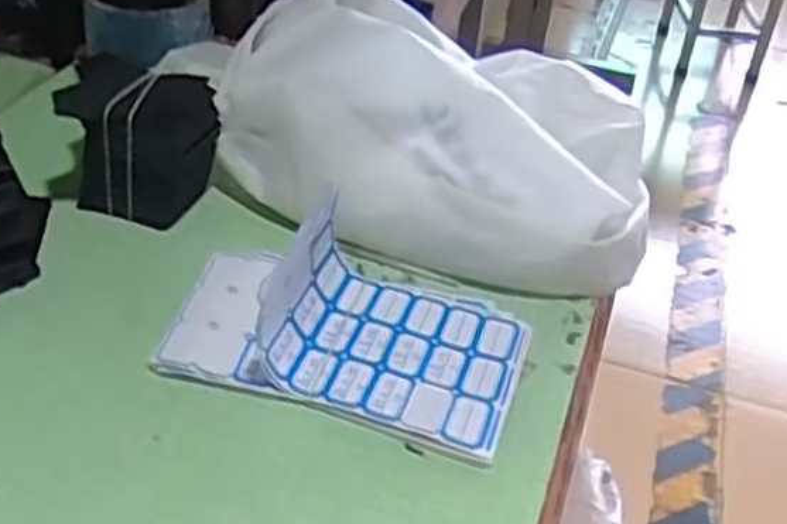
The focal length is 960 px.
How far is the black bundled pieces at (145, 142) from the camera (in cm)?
71.2
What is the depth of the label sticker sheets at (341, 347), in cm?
60.7
